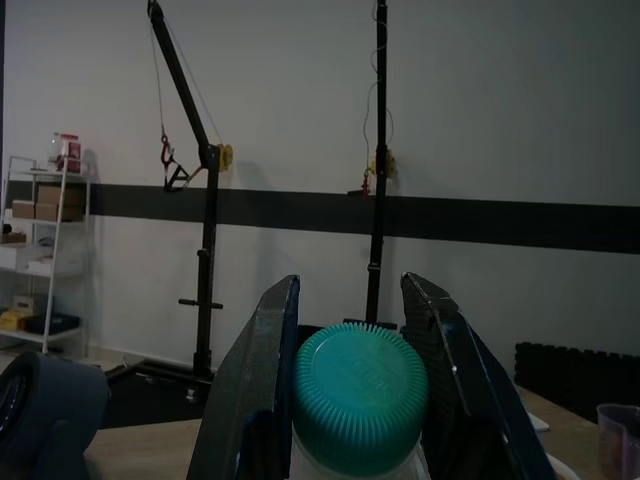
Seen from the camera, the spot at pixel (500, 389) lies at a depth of 68 mm.
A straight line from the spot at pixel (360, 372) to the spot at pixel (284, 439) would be 19 mm long.
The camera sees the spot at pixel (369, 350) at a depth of 82 mm.
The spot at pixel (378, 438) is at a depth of 69 mm.
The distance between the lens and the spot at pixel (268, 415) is 63 mm.
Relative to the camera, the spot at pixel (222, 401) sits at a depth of 65 mm.
